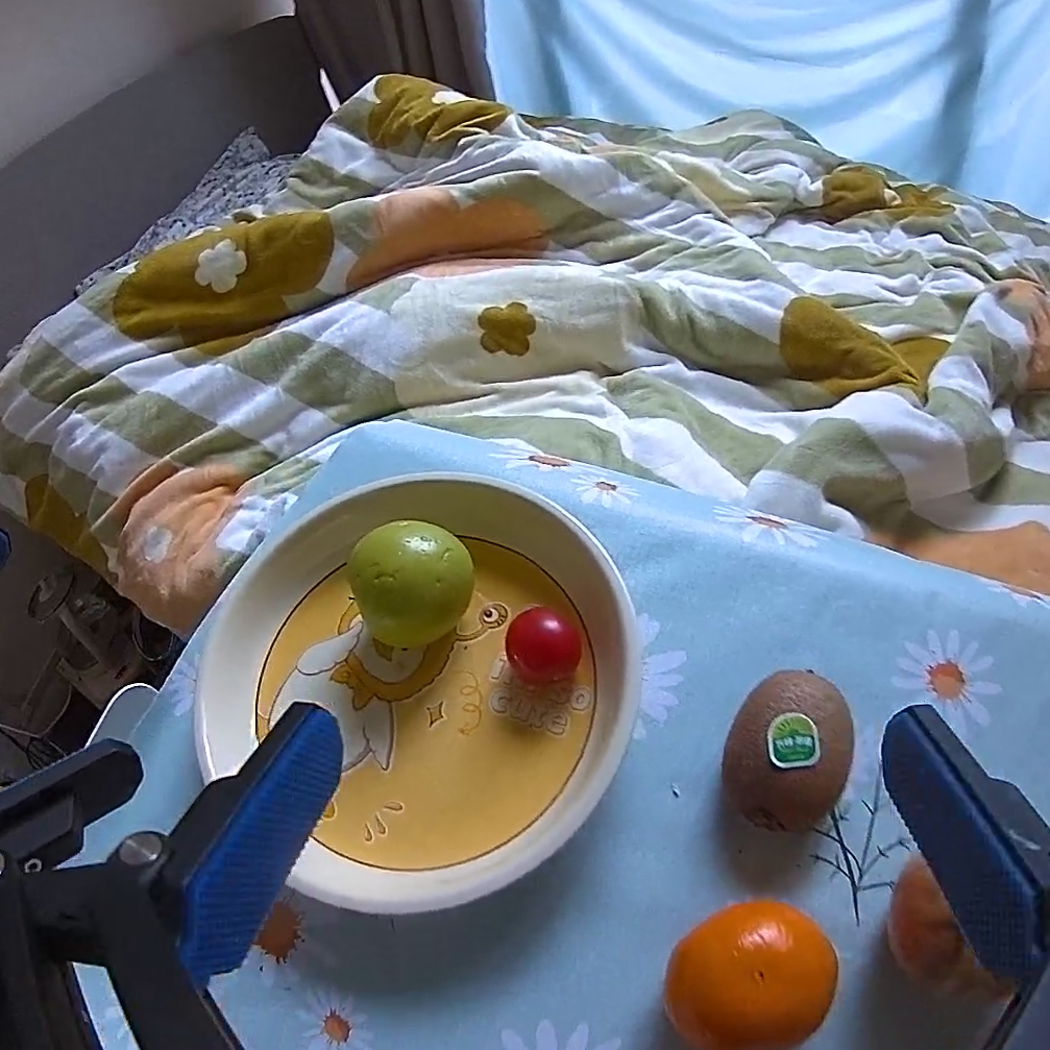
The camera sees the kiwi at a depth of twenty-one centimetres.
In this photo, of the green striped quilt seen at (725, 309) and the green apple seen at (407, 572), the more distant one is the green striped quilt.
The small red fruit has a width of three centimetres.
